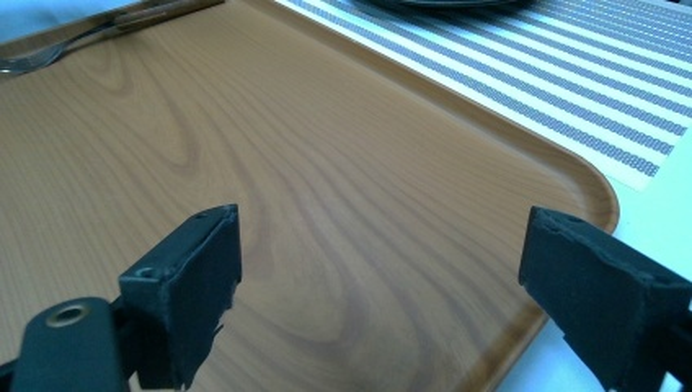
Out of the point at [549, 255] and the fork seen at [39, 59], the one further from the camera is the fork seen at [39, 59].
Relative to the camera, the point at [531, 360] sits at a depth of 12.6 centimeters.
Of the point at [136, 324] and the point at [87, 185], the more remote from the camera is the point at [87, 185].
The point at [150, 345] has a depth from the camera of 6.1 centimeters.
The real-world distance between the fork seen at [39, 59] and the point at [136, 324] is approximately 31.0 centimeters.
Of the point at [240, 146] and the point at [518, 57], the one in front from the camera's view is the point at [240, 146].
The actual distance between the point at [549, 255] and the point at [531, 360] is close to 6.2 centimeters.
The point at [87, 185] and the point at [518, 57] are 28.9 centimeters apart.
